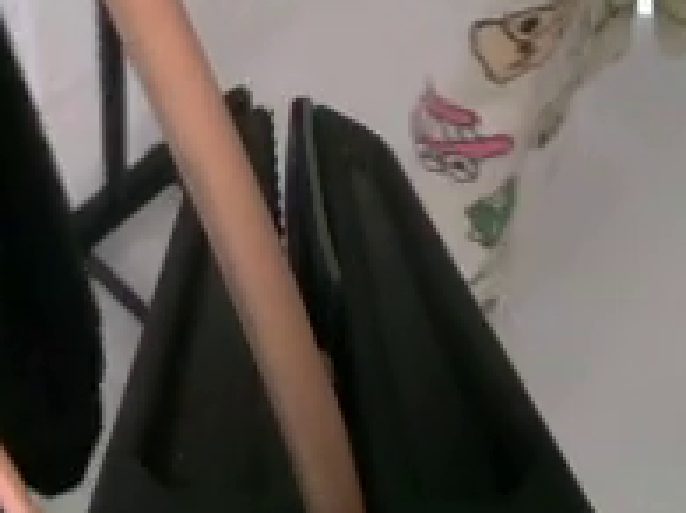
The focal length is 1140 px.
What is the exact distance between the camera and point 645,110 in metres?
1.372

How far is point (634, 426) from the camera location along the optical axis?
48.36 inches

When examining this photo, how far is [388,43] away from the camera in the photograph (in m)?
1.374

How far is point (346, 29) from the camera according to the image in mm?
1377

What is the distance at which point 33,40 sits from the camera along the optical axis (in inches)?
51.48

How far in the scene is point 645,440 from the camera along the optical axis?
48.21 inches

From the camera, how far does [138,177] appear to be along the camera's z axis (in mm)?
1207

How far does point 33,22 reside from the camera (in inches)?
51.78

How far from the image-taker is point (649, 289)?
1289 mm
